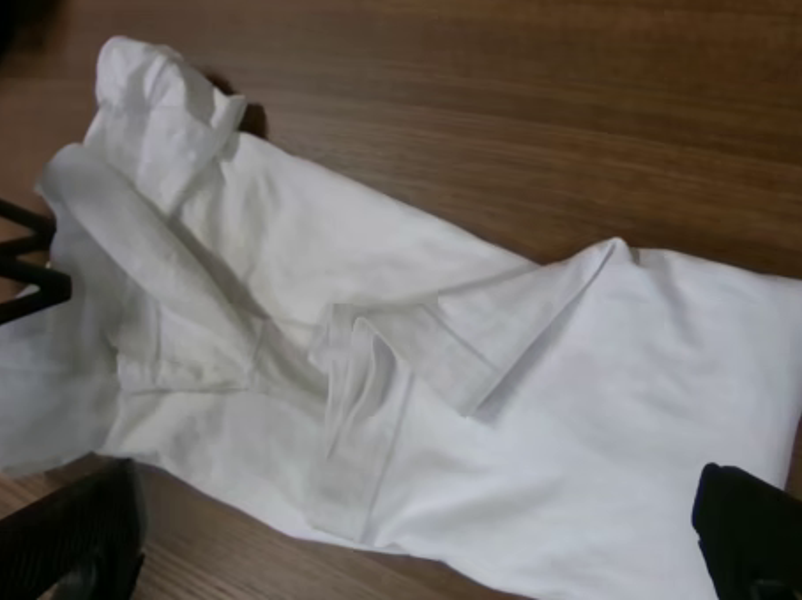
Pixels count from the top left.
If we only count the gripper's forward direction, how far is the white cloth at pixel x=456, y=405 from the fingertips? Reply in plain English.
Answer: Along the tool axis, the white cloth sits beyond the tool tip by 134 mm.
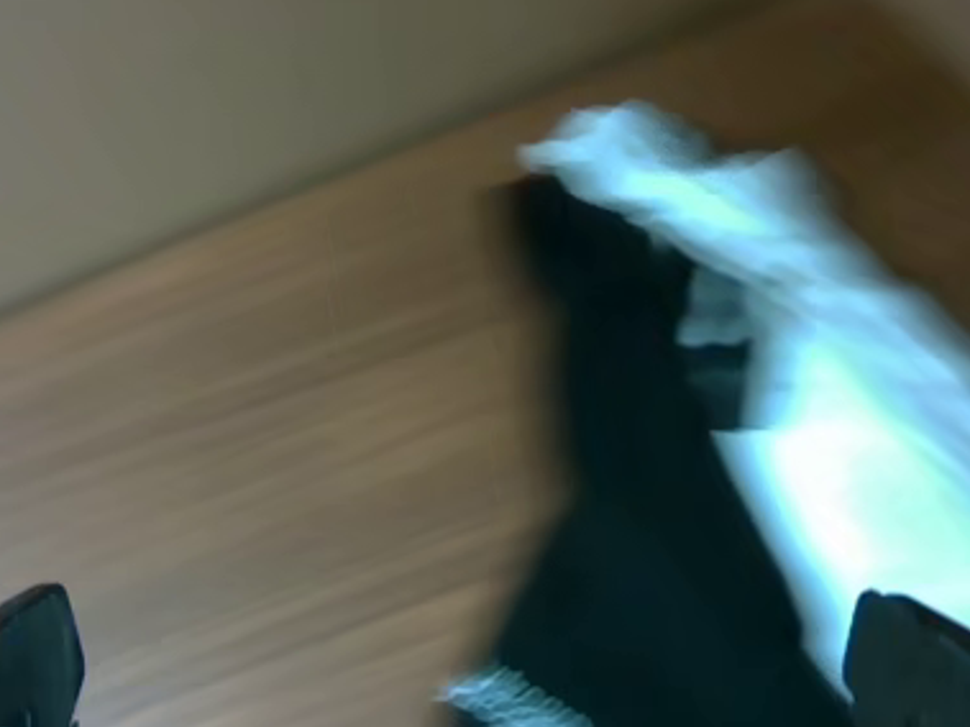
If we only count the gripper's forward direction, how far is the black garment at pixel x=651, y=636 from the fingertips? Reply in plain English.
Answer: Along the tool axis, the black garment at pixel x=651, y=636 sits beyond the tool tip by 167 mm.
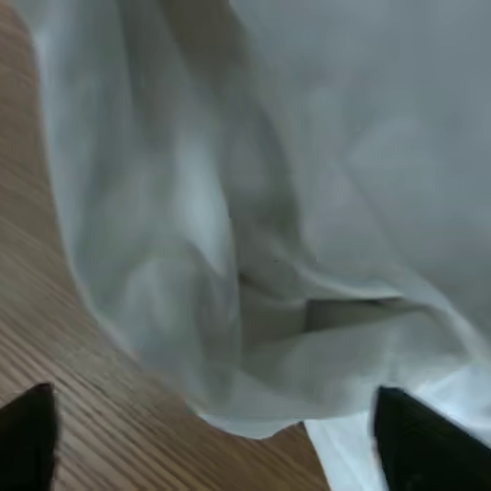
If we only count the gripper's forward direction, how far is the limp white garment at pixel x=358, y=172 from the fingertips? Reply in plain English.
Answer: Along the tool axis, the limp white garment sits beyond the tool tip by 81 mm.
